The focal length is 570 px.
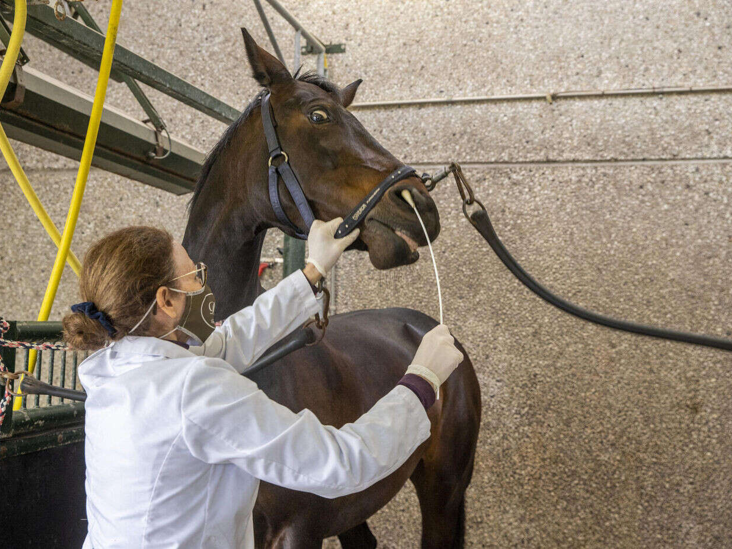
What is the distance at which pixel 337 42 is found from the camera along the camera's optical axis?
324 cm

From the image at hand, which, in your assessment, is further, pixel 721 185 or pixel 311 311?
pixel 721 185

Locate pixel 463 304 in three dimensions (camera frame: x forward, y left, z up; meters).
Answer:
(3.04, -0.52, -0.16)

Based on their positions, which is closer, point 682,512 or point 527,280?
point 527,280

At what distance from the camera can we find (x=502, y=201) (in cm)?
303

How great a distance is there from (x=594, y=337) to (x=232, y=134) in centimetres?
217

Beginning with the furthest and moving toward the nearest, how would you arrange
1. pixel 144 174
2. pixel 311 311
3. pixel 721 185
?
pixel 721 185
pixel 144 174
pixel 311 311

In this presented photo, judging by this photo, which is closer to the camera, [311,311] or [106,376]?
[106,376]

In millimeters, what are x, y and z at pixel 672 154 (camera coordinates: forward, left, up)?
(2903, -1550, 605)

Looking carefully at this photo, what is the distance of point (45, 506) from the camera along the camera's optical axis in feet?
4.21

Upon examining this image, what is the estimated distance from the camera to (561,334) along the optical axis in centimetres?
293

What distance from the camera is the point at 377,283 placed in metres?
3.17

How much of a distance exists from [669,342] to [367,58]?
7.25 feet

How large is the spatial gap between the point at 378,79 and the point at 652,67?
1.43 meters

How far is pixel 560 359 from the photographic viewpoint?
2919 millimetres

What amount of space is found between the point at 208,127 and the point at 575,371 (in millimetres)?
2427

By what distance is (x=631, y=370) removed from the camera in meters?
2.85

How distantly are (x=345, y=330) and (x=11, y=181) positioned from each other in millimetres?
2515

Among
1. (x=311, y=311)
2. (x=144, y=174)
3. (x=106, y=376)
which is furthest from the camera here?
(x=144, y=174)

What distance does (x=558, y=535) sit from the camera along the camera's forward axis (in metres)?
2.88

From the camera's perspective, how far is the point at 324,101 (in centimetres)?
138

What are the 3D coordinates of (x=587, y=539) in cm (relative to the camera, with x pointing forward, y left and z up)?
(285, -110, -132)

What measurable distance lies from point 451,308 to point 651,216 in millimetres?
1102
